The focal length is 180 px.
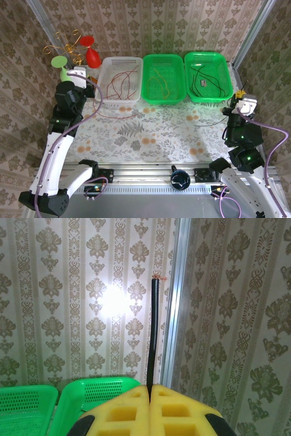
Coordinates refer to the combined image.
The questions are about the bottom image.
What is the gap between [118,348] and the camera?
2.228ft

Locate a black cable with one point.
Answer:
(152, 336)

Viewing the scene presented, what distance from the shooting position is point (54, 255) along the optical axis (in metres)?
0.540

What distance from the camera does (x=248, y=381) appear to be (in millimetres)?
379

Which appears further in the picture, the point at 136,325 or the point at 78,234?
the point at 136,325

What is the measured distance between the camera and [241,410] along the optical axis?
39.4 centimetres

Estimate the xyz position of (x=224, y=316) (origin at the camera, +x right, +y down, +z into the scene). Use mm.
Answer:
(197, -27, 449)

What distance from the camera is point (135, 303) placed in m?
0.654

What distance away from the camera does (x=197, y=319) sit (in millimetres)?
564

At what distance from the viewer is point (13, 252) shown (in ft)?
1.669

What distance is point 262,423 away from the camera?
346mm

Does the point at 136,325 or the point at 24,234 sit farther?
the point at 136,325

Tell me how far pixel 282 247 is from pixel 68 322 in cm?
59.8

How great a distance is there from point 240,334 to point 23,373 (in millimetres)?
680

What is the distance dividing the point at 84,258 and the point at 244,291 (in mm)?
475

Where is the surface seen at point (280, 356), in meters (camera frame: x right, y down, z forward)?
(0.239, 0.053, 0.313)

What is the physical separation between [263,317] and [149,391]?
352mm

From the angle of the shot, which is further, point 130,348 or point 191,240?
point 130,348
